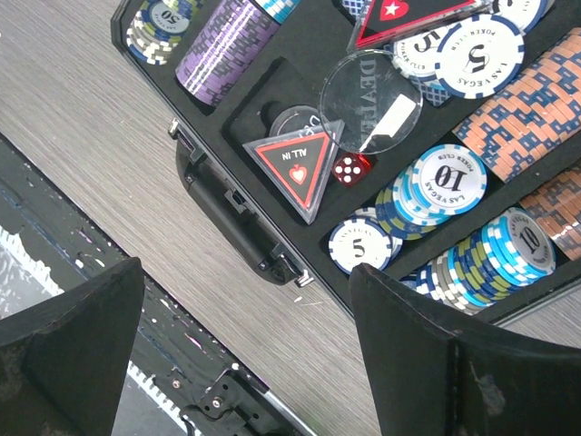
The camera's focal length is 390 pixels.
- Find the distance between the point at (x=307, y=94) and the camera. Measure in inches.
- About 10.2 in.
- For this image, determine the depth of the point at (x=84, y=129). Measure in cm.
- About 38.3 cm.
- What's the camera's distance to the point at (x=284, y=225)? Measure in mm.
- About 272 mm.
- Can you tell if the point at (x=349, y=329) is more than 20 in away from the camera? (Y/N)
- N.
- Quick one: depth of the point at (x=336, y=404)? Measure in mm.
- About 354 mm.
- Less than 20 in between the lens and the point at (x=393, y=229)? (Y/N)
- Y.
